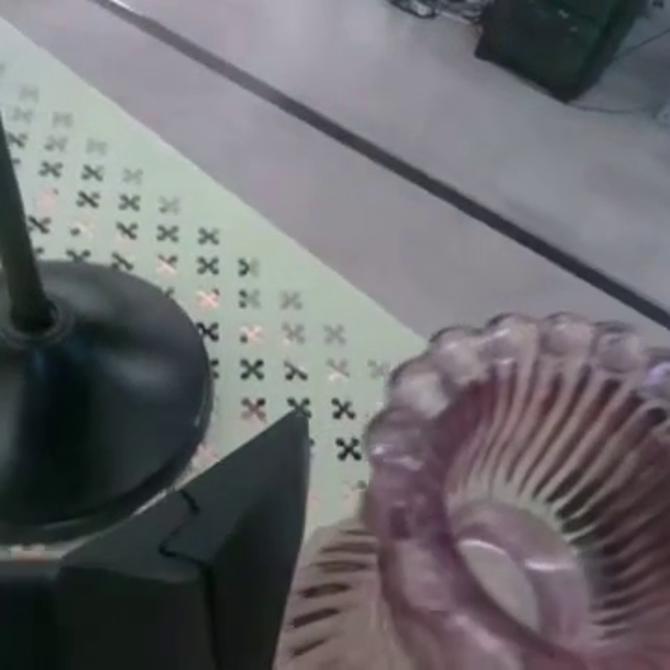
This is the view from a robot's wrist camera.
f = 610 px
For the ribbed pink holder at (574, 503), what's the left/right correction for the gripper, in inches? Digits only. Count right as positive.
0.7
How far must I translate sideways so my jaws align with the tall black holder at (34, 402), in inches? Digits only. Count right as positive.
-3.0
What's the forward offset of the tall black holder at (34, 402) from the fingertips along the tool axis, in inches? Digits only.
0.3
